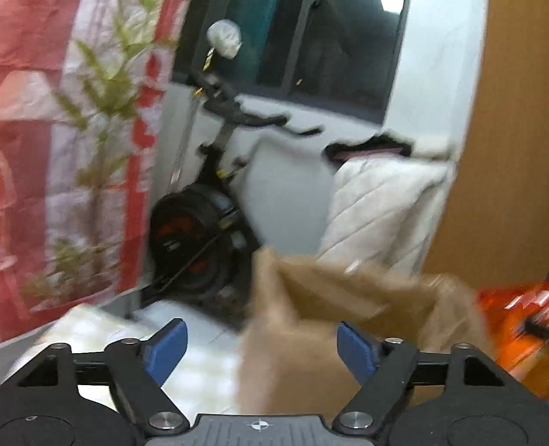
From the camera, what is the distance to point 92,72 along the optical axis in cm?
72.5

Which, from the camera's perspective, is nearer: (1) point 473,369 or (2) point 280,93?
(1) point 473,369

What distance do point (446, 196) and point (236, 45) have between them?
138.5 cm

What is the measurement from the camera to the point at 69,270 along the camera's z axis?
0.850 metres

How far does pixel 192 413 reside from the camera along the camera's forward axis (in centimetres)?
34.8

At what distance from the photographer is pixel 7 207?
2.022 ft

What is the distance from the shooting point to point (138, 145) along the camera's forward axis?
0.970 m

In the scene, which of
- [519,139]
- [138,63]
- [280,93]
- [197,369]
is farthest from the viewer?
[280,93]

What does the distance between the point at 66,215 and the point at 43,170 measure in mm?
158

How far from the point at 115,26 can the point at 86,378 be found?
0.967 m

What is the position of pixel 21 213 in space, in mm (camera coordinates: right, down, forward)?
(-649, -41, 660)

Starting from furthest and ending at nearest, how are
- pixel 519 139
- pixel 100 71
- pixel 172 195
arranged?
pixel 172 195 → pixel 100 71 → pixel 519 139

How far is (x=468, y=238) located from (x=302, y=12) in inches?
56.46

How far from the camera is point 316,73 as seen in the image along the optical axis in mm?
1495

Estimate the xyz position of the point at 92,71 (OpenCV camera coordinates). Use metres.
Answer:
(-0.486, -0.425, 0.724)

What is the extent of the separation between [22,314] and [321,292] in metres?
0.852

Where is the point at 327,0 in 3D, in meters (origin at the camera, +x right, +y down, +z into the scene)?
(0.277, -1.168, 1.406)

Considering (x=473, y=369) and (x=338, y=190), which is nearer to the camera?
(x=473, y=369)

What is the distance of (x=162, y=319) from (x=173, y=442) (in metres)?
1.399

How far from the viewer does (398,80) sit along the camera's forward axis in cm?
120.6

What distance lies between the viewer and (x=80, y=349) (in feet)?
1.285

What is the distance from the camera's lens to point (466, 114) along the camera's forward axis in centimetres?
60.6

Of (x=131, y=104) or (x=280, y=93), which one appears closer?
(x=131, y=104)
